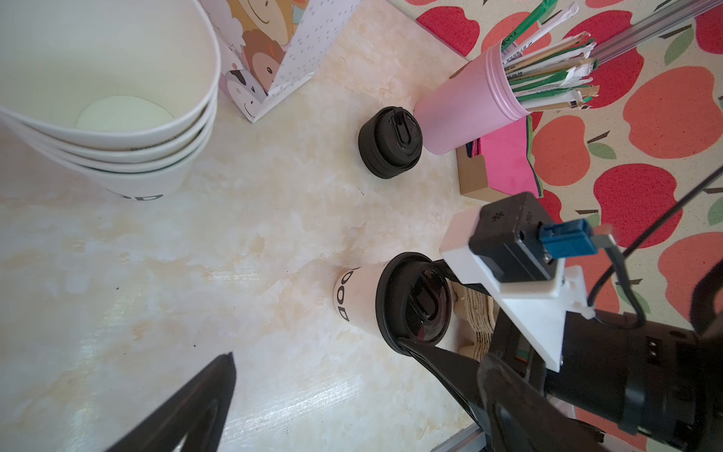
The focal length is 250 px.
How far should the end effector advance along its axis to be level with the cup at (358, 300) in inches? 5.1
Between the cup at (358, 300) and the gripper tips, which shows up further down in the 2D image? the gripper tips
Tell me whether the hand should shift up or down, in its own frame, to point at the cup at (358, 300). down
